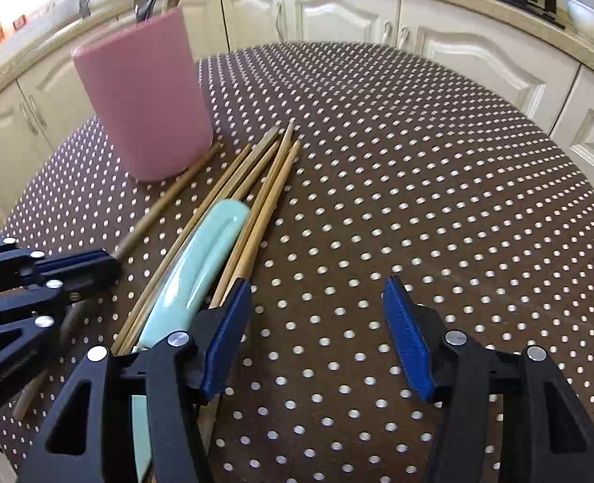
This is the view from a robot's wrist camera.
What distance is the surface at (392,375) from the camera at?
roughly 108 millimetres
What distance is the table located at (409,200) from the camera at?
roughly 156 millimetres
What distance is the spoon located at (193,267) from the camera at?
roughly 130 millimetres
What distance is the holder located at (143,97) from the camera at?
roughly 137 millimetres
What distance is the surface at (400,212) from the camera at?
roughly 152 millimetres
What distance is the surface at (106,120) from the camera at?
roughly 145 millimetres
